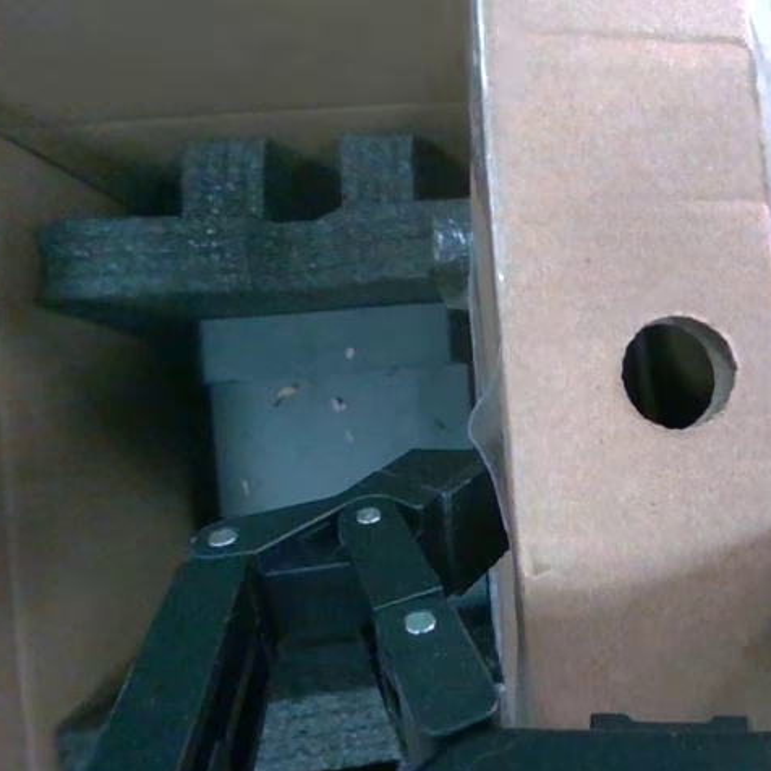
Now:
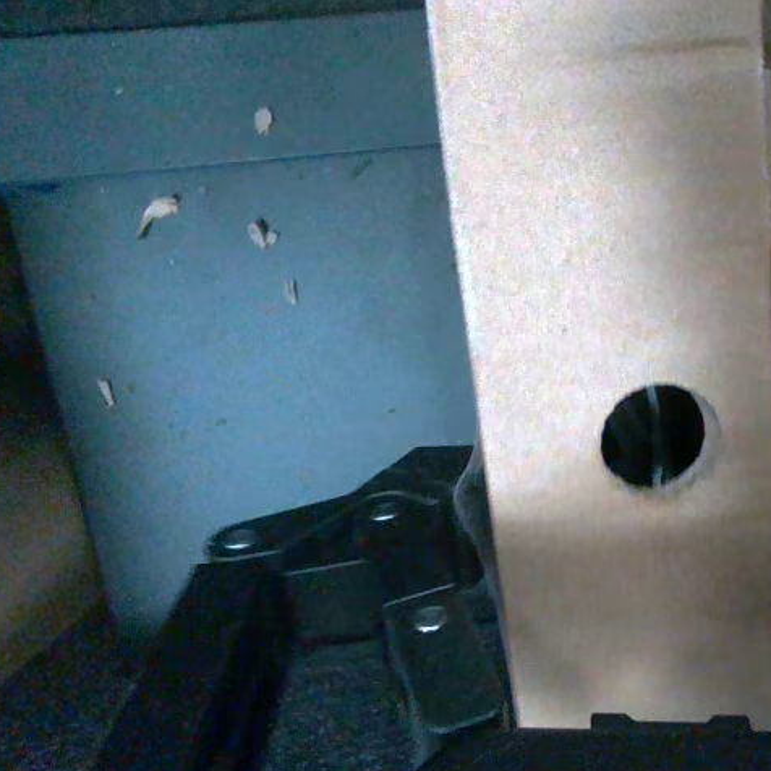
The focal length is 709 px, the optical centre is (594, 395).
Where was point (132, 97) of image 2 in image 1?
[288, 341]
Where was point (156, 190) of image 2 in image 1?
[286, 382]
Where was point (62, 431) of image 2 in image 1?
[217, 508]
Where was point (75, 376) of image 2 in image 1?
[230, 477]
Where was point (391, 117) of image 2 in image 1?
[411, 351]
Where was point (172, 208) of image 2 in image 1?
[293, 391]
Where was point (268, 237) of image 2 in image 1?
[341, 406]
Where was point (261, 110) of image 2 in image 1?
[350, 348]
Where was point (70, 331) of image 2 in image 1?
[231, 453]
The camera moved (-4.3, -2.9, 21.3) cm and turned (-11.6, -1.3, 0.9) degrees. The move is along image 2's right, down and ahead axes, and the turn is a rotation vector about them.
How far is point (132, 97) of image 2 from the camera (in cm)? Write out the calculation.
Match in image 1: (288, 341)
Lens distortion: small
Corrected for the turn = (288, 341) rotated by (11.6, 1.3, -0.9) degrees = (294, 198)
Parallax in x = 294 - 132 = 162 px
Pixels from centre = 294 - 594 = -300 px
Depth = (focal length * move right - pixels from centre * move ahead) / parallax = (709 * (-4.3) - (-300) * 21.3) / 162 = (-3048.7 - (-6390)) / 162 = 3341.3 / 162 = 20.6 cm
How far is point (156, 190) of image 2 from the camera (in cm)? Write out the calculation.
Match in image 1: (286, 382)
Lens distortion: small
Corrected for the turn = (286, 382) rotated by (11.6, 1.3, -0.9) degrees = (297, 242)
Parallax in x = 297 - 156 = 141 px
Pixels from centre = 297 - 594 = -297 px
Depth = (focal length * move right - pixels from centre * move ahead) / parallax = (709 * (-4.3) - (-297) * 21.3) / 141 = (-3048.7 - (-6326.1)) / 141 = 3277.4 / 141 = 23.2 cm
